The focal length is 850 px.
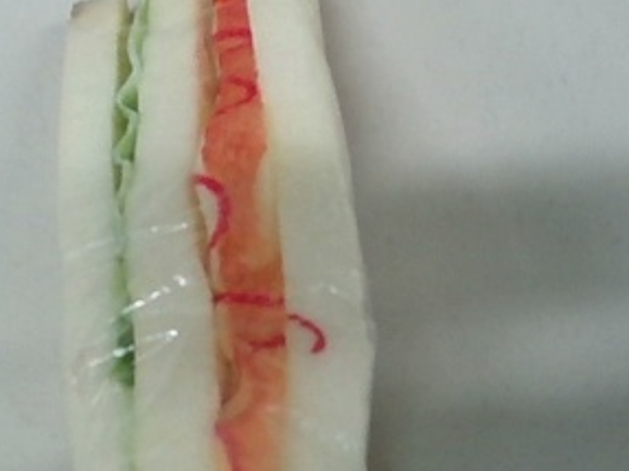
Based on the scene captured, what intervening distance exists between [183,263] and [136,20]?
60mm

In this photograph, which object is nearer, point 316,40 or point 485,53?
point 316,40

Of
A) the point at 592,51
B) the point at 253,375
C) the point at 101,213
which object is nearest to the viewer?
the point at 253,375

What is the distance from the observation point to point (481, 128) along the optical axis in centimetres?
19.0

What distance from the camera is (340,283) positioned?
132 mm

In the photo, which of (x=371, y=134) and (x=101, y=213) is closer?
(x=101, y=213)

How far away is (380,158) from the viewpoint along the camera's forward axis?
0.192 meters

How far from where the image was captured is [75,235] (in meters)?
0.142

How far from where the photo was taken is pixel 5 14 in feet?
0.618

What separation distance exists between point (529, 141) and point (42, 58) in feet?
0.365

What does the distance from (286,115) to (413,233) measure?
6.1 cm

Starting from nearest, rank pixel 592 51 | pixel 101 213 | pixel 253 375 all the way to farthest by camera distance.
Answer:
pixel 253 375
pixel 101 213
pixel 592 51

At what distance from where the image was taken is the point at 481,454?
205mm

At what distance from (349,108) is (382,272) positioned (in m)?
0.039

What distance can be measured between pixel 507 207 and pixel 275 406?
0.310 ft

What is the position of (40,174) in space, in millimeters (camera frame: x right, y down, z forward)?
(-64, -14, 196)

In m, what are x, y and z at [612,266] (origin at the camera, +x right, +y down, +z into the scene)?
(0.068, 0.007, 0.196)

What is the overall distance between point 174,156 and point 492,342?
0.095 meters

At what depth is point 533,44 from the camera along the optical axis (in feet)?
0.612

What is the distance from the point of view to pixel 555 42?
0.611ft

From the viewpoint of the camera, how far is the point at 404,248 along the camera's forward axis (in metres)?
0.196

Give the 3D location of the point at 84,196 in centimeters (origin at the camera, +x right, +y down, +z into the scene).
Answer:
(-4.0, -0.7, 14.6)

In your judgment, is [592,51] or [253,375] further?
[592,51]
